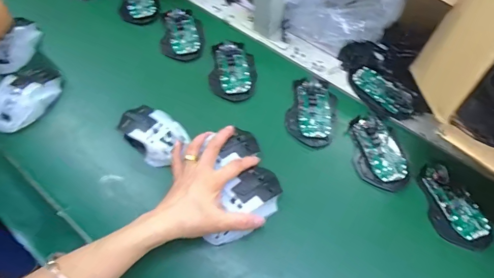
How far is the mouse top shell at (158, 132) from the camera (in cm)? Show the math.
Edges: (122, 115), (171, 163)
True size ~ 9.7 cm
Size in the image = sqrt((171 - 122)**2 + (163 - 115)**2) = 69 px
Focal length ~ 350 px
Distance from the camera = focal length * true size / size in the image = 350 * 9.7 / 69 = 49.2 cm
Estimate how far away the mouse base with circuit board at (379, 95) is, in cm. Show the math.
Edges: (350, 70), (414, 114)
True size ~ 12.1 cm
Size in the image = sqrt((414 - 350)**2 + (114 - 70)**2) = 78 px
Distance from the camera = focal length * true size / size in the image = 350 * 12.1 / 78 = 54.3 cm
